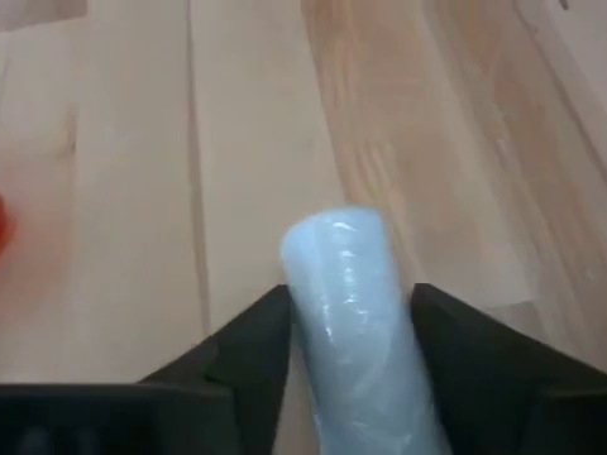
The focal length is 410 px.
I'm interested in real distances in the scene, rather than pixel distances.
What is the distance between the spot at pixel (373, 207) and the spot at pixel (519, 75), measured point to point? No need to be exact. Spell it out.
seven centimetres

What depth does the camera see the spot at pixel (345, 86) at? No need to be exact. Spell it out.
thirteen centimetres

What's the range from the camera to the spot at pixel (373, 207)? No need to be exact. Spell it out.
twelve centimetres

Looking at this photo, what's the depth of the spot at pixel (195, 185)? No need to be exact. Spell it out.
thirteen centimetres

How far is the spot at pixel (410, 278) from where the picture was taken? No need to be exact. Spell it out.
eleven centimetres

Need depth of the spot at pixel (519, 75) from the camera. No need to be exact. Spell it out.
thirteen centimetres

